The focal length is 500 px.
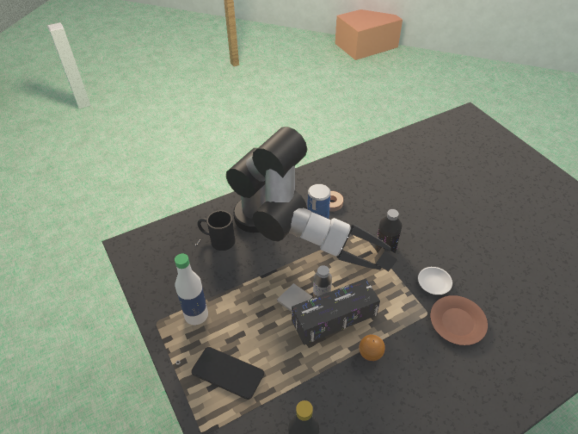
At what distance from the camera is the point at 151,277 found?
1.396 metres

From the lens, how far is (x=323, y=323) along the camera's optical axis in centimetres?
121.2

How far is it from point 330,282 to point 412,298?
23.3 centimetres

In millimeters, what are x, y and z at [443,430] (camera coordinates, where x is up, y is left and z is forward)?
(-473, -343, 1102)

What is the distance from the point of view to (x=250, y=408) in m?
1.144

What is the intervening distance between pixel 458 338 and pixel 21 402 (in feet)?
5.231

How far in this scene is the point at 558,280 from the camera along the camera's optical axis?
137.0 centimetres

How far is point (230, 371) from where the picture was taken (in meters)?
1.197

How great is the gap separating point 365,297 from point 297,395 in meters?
0.288

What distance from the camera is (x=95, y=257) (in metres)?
2.366

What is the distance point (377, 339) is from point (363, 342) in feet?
0.109

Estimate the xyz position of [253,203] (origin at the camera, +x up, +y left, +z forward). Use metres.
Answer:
(0.038, 0.101, 1.446)

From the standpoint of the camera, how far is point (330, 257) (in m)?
1.436

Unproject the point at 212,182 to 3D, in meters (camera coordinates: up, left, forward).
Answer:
(0.180, 0.405, 2.700)

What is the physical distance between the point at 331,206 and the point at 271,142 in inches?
15.04

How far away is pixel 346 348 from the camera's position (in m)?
1.241

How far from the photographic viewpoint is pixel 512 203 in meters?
1.575

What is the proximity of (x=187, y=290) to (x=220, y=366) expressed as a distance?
197 millimetres
